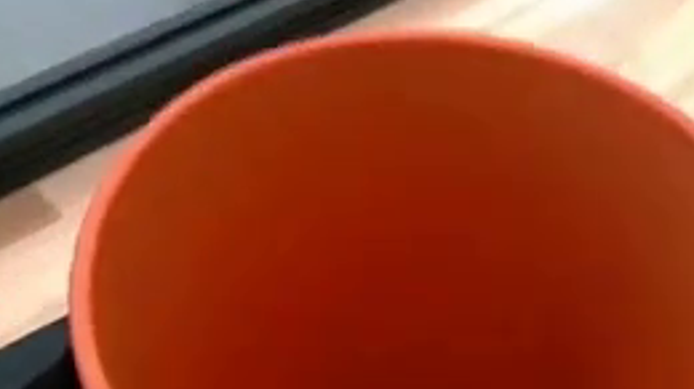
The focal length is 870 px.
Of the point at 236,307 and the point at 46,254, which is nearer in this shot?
the point at 236,307

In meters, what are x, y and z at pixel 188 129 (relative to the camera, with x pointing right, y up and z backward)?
(-0.020, 0.008, -0.109)

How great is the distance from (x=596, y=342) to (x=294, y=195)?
0.05 m

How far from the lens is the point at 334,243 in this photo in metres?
0.14

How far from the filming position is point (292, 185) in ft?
0.42

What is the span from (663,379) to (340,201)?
5.4 cm

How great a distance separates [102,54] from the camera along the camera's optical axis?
0.864 ft

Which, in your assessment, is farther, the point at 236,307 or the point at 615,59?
the point at 615,59

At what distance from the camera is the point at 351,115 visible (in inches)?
4.93

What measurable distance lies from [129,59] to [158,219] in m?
0.17

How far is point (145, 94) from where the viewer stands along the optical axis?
0.871ft

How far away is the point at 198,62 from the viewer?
275 millimetres

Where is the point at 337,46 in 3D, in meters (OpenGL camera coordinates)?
(-0.001, 0.020, -0.118)

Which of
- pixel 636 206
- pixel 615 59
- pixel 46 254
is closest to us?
pixel 636 206

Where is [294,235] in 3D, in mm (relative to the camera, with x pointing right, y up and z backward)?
(-8, -6, -133)

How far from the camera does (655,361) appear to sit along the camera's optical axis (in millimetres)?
121

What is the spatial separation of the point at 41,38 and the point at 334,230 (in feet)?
5.47

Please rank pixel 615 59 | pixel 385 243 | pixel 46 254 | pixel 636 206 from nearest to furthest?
pixel 636 206 < pixel 385 243 < pixel 46 254 < pixel 615 59

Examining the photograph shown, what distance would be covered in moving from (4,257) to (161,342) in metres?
0.13

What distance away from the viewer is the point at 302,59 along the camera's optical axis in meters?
0.12

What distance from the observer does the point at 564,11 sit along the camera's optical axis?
329 millimetres

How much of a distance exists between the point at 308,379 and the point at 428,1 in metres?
0.21

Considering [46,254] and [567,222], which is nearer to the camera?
[567,222]
